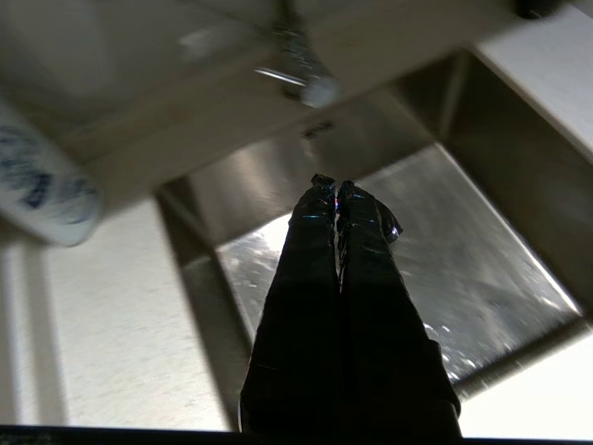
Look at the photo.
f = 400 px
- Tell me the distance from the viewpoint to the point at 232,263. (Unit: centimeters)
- about 69.7 cm
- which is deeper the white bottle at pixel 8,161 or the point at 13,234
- the point at 13,234
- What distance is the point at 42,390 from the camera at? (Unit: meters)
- about 0.410 m
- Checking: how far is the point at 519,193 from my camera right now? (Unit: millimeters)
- about 611 mm
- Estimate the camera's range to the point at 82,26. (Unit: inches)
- about 18.6 in
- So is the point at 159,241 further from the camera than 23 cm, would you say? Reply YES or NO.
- YES
